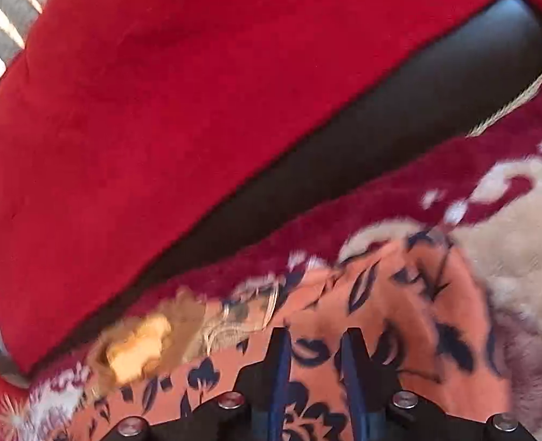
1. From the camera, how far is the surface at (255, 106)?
0.306 meters
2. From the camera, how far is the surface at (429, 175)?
0.242 meters
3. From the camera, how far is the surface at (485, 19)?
0.218 meters
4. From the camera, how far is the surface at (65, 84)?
0.385 meters
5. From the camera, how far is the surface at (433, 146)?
0.262 meters
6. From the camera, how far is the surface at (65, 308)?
0.479 meters
